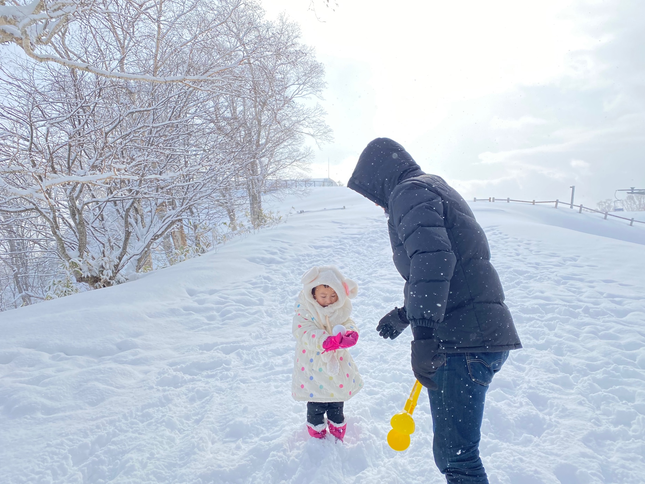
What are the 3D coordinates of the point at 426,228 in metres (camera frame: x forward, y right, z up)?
(1.64, 0.47, 0.06)

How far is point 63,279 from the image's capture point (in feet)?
24.0

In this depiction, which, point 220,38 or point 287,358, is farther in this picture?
point 220,38

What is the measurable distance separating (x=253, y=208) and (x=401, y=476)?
11.4 metres

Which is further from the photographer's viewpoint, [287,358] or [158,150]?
[158,150]

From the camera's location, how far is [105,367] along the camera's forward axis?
361 centimetres

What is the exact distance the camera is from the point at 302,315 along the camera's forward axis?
8.44 ft

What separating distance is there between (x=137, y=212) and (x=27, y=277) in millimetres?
5266

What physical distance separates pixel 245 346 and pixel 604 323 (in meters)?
4.53

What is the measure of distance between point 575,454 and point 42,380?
4.41 meters

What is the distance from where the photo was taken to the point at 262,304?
19.0ft

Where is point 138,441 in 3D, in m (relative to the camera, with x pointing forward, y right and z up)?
(2.66, -1.35, -1.47)

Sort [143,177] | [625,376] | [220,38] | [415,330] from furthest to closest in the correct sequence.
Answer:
[220,38] > [143,177] > [625,376] > [415,330]

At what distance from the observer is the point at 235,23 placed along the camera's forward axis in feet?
22.8

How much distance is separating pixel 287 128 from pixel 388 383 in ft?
39.6

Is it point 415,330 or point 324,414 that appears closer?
point 415,330

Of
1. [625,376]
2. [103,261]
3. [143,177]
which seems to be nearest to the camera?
[625,376]

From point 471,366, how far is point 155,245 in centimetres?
874

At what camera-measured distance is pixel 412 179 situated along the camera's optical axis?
1.87m

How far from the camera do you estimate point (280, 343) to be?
4.50 m

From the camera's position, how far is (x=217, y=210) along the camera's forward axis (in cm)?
1073

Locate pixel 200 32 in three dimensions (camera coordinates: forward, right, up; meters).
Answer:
(6.51, -2.15, 3.66)

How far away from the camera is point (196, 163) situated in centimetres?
795
